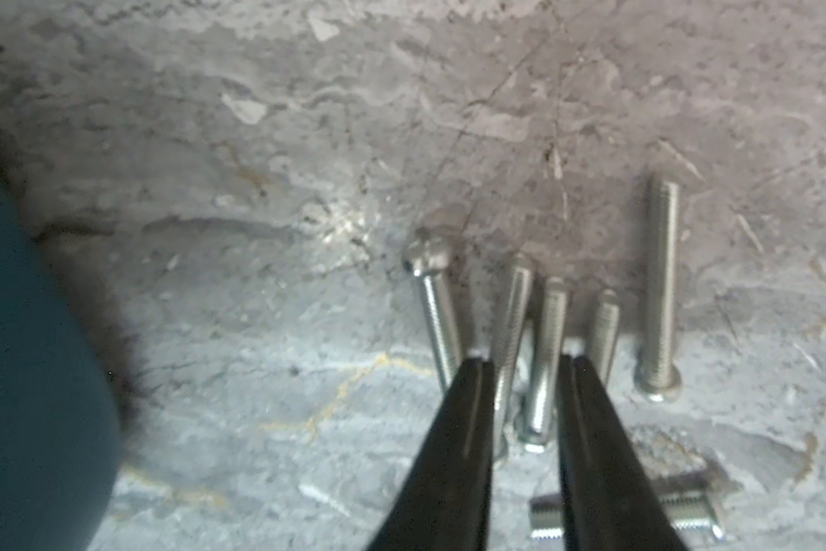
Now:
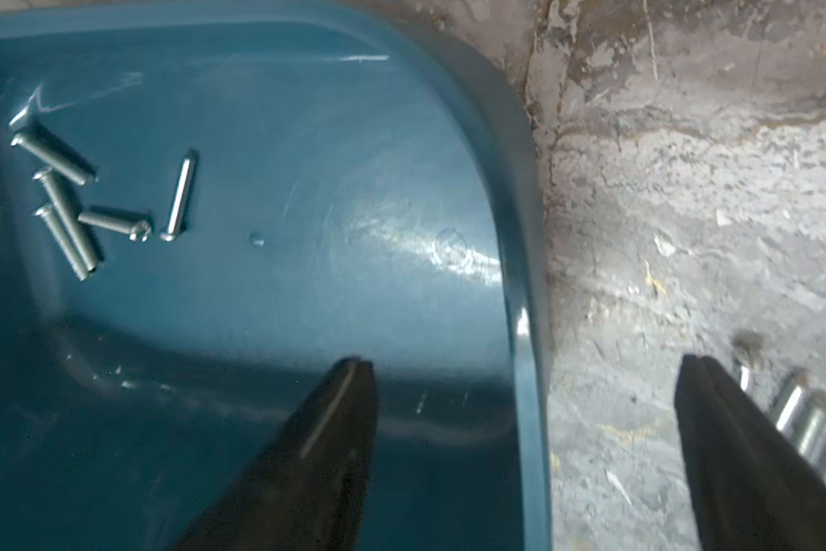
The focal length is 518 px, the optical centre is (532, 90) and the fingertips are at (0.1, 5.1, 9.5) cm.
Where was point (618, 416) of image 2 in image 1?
[282, 404]
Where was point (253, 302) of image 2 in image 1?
out of view
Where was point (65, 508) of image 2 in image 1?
out of view
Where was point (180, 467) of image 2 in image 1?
out of view
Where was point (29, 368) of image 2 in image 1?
out of view
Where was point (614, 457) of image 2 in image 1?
[300, 462]
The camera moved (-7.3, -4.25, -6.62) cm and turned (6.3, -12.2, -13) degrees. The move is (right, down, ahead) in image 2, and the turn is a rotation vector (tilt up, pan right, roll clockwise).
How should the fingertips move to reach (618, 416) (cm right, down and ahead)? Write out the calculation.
Same point in image 1: (282, 404)
Lens distortion: small
With the camera's turn undone = (282, 404) rotated by (-6.3, 12.2, 13) degrees = (328, 401)
Parallax in x = 328 − 618 = -290 px
Pixels from centre = 328 − 532 = -204 px
Depth = (focal length × move right − pixels from centre × move ahead) / parallax = (518 × (-7.3) − (-204) × (-6.62)) / (-290) = (-3781.4 − 1350.48) / (-290) = -5131.88 / (-290) = 17.7 cm
Right of the camera ≈ 3.0 cm
Down from the camera ≈ 10.5 cm
Offset = (right, down, depth) − fingertips = (3.0, 10.5, 17.7) − (0.1, 5.1, 9.5) = (2.9, 5.4, 8.2) cm
Would the fingertips close on that exact spot? no
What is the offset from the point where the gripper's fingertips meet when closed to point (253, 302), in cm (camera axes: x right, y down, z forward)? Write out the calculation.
Same point in image 1: out of view, so can't triangulate
Depth by eye ≈ 20.3 cm
Right of the camera ≈ -10.9 cm
Down from the camera ≈ 7.8 cm
Offset = (right, down, depth) − fingertips = (-10.9, 7.8, 20.3) − (0.1, 5.1, 9.5) = (-11.0, 2.7, 10.8) cm
Would the fingertips close on that exact spot? no
